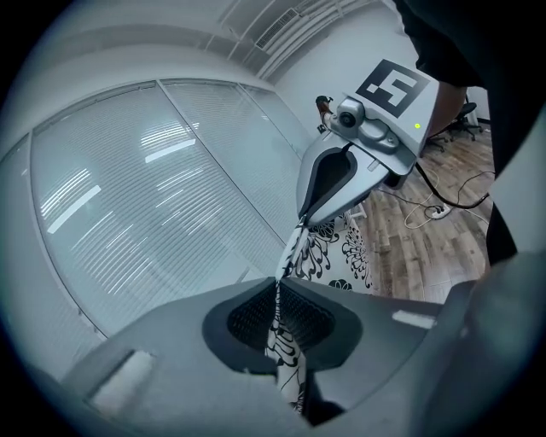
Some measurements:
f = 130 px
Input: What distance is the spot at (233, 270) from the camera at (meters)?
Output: roughly 0.631 meters
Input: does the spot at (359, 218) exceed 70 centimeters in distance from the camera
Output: yep
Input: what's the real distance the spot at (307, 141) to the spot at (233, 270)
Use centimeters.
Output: roughly 224.6 centimeters
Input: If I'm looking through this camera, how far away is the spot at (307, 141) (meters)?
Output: roughly 2.020 meters
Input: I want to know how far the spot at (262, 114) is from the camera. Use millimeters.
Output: roughly 1369 millimeters
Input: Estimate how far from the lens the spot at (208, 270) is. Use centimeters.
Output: roughly 58.8 centimeters
